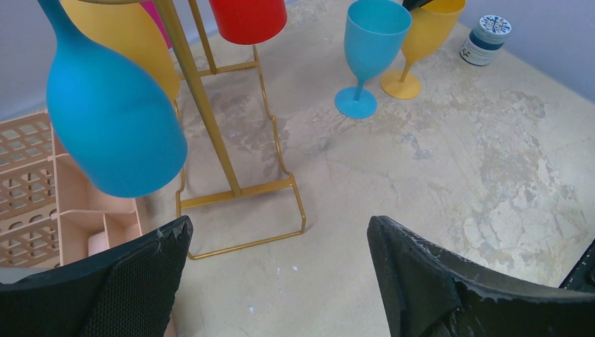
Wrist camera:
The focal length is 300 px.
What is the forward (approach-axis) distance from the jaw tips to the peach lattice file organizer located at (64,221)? 9.4 cm.
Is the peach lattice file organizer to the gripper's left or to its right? Left.
